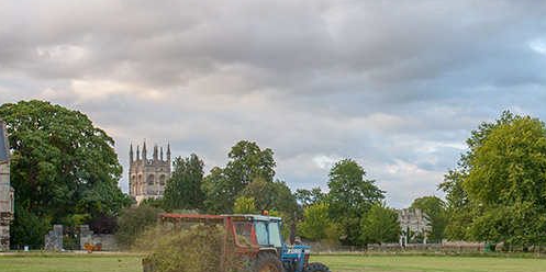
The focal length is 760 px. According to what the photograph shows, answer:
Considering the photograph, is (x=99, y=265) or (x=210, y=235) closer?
(x=210, y=235)

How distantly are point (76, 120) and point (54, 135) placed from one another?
249 cm

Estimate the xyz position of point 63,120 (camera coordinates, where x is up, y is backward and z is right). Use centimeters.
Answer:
(154, -7372, -1968)

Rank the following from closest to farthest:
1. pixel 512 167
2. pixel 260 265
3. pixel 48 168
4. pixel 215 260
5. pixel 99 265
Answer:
pixel 215 260 < pixel 260 265 < pixel 99 265 < pixel 512 167 < pixel 48 168

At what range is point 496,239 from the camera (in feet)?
198

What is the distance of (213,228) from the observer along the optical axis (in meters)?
15.5

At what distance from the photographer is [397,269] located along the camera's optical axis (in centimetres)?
3749

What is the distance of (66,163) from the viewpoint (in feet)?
241

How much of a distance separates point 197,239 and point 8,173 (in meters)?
58.0

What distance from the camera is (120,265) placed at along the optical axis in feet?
124

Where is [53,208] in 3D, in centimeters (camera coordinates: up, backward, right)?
(-693, -7473, -2078)

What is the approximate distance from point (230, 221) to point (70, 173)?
60114 millimetres

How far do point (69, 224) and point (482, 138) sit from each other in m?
39.7

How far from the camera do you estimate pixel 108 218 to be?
8062cm

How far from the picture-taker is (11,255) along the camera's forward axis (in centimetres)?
5000

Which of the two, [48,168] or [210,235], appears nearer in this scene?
[210,235]

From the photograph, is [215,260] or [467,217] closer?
[215,260]

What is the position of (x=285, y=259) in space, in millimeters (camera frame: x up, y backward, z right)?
(-3180, -19627, 333)

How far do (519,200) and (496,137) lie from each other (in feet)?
19.7

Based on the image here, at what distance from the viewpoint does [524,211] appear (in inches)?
2274

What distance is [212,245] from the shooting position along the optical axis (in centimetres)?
1521

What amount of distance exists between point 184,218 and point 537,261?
38.3m

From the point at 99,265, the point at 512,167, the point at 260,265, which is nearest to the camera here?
the point at 260,265
